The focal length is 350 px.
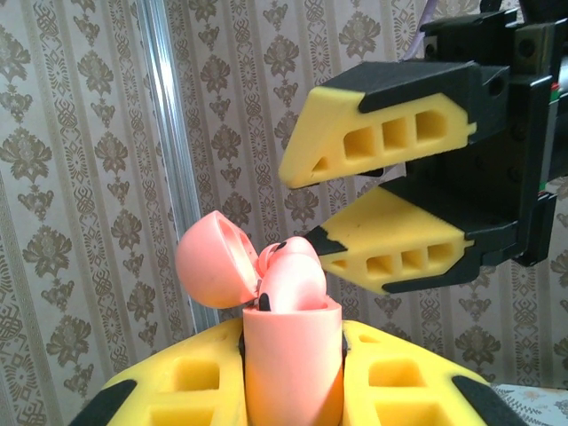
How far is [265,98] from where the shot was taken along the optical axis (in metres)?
0.647

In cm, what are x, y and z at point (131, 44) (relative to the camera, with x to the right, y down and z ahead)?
(-29.7, -32.3, 65.6)

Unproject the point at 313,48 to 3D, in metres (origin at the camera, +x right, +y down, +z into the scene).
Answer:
(0.046, -0.288, 0.600)

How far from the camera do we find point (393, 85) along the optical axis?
0.104 m

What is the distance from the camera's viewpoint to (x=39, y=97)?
0.490m

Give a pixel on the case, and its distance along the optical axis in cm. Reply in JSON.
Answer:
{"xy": [293, 356], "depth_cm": 6.3}

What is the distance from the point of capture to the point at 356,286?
0.642 metres

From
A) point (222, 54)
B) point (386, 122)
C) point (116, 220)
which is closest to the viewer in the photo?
point (386, 122)

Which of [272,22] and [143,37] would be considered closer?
[272,22]

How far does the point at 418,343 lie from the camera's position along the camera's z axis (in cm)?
61.7

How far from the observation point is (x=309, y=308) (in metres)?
0.073

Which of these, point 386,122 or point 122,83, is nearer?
point 386,122

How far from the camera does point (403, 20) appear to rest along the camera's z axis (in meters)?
0.541

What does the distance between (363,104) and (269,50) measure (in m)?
0.590

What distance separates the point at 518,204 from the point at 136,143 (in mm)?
654

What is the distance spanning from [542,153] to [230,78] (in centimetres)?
63.1

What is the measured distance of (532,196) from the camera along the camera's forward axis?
127mm

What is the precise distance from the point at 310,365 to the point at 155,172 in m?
0.691
